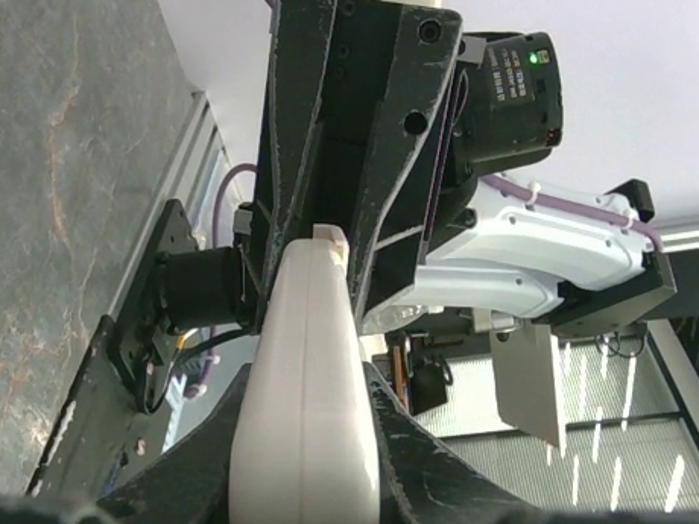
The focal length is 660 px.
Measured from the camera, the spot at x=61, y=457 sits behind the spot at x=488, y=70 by 5.2 cm.
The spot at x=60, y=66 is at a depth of 43.4 cm.
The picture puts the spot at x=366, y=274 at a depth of 20.7 cm.
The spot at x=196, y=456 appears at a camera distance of 9.1 cm.
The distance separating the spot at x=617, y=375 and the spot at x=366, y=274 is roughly 513.8 cm.
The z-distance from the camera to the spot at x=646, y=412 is 457.5 cm.
